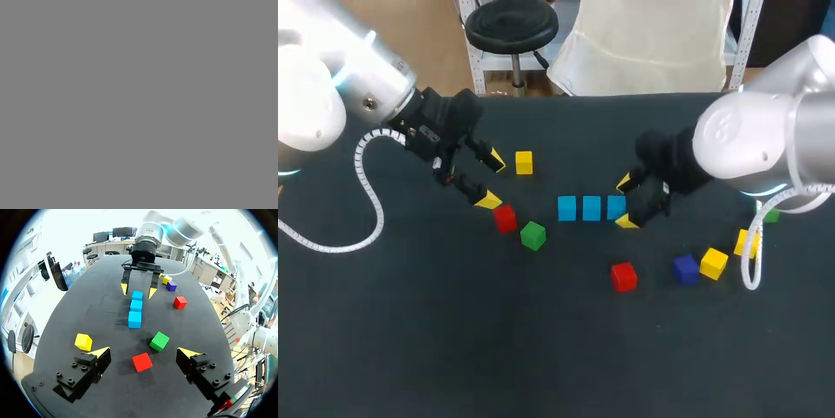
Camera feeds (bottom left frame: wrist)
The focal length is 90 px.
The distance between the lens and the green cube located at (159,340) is 18.4 centimetres.
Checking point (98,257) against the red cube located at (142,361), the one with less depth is the red cube located at (142,361).
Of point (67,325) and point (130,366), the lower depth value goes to point (130,366).
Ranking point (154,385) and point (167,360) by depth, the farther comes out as point (167,360).
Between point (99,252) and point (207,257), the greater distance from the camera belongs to point (99,252).
